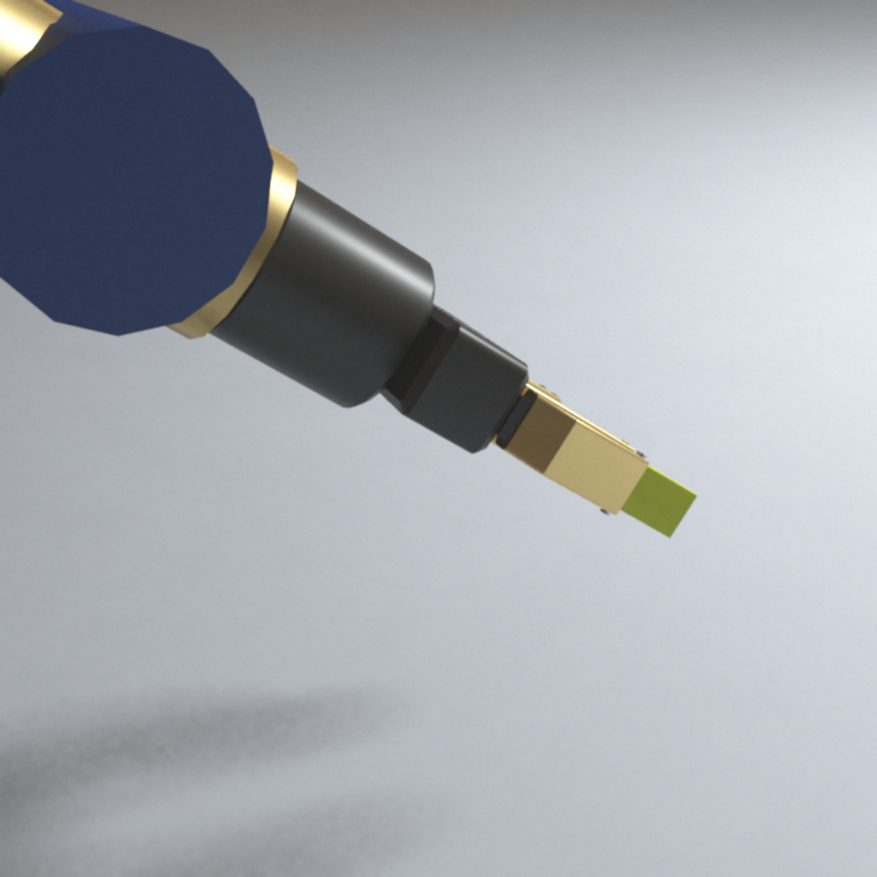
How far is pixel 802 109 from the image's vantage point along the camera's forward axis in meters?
1.855

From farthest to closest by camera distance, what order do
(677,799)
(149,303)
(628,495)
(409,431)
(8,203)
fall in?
(409,431)
(677,799)
(628,495)
(149,303)
(8,203)

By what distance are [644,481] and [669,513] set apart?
21 millimetres

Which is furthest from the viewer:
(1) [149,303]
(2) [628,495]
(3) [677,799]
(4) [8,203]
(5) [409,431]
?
(5) [409,431]

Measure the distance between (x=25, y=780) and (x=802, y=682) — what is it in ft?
1.219

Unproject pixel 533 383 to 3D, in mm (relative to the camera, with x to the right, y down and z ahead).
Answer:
(44, -25, 635)

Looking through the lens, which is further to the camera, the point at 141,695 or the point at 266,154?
the point at 141,695

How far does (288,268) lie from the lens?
20.20 inches

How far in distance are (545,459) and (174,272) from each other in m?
0.161

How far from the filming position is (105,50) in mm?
446

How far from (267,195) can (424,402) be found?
9.8 centimetres

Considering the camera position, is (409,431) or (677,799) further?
(409,431)

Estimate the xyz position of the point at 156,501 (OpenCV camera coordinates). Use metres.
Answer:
(-0.178, 0.040, 0.869)

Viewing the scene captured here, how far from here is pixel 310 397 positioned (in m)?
1.012

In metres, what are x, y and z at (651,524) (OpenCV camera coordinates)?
(0.091, 0.037, 0.587)

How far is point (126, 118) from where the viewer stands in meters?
0.457

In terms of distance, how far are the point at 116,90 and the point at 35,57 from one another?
2.7cm

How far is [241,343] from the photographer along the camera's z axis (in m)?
0.533

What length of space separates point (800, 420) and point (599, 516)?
202 millimetres

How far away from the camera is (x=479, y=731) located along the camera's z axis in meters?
0.647

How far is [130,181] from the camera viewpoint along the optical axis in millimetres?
466

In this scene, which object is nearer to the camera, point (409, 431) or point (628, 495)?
point (628, 495)

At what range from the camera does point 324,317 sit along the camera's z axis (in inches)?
20.59
